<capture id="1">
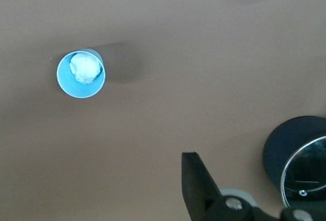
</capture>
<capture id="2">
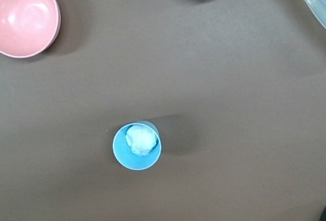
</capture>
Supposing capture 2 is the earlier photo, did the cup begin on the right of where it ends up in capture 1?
Yes

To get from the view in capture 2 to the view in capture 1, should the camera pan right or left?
Right

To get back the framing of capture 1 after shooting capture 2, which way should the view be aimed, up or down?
Down

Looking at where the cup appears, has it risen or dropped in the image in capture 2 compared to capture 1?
Dropped

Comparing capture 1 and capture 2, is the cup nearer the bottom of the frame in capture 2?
Yes

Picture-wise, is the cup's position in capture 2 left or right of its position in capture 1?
Right

